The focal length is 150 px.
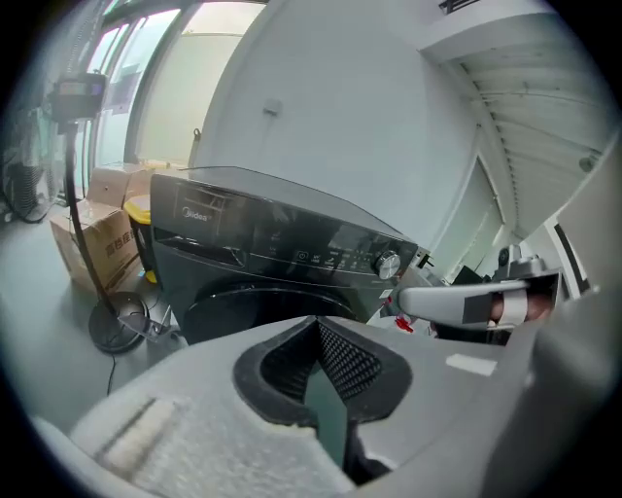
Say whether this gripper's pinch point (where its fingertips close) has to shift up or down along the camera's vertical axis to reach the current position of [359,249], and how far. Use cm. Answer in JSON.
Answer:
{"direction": "up", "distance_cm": 4.8}

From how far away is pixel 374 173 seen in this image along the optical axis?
91.6cm

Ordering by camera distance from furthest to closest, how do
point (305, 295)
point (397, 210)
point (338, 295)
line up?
1. point (397, 210)
2. point (338, 295)
3. point (305, 295)

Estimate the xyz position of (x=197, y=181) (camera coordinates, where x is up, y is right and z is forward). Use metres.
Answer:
(0.095, -0.167, 0.172)

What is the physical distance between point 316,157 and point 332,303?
0.83m

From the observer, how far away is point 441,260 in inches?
63.93

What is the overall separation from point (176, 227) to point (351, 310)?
1.273 ft

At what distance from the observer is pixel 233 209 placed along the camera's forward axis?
19.5cm

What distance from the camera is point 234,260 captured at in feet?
0.76

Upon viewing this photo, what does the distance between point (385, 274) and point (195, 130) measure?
0.65 metres

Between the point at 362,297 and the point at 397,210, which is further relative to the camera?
the point at 397,210

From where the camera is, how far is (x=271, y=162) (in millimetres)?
774

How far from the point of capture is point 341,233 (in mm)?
243

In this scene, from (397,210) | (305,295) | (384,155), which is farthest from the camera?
(397,210)

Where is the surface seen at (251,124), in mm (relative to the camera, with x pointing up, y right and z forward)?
(679, -340, 645)

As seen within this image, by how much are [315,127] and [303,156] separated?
0.604ft

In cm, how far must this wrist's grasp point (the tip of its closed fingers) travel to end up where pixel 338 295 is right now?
22.6

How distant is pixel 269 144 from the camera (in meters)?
0.72

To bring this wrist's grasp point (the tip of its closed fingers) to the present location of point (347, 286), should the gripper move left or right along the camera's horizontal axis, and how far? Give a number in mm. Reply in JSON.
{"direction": "right", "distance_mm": 69}

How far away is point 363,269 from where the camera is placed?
0.968ft

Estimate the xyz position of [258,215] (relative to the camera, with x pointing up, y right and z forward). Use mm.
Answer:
(45, -79, 204)

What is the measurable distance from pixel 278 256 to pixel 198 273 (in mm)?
164

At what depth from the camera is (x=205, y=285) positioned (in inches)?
9.99

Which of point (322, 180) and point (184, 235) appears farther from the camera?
point (322, 180)

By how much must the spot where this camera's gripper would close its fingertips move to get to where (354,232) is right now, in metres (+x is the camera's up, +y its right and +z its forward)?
(0.077, 0.065, 0.139)

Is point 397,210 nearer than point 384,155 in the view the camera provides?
No

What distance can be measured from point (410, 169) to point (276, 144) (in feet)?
3.26
